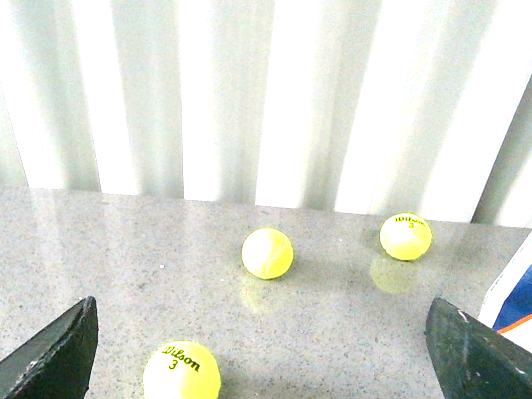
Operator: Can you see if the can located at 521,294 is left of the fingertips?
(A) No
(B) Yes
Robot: (A)
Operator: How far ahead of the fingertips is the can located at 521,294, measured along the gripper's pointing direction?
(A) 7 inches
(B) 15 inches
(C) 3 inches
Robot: (A)
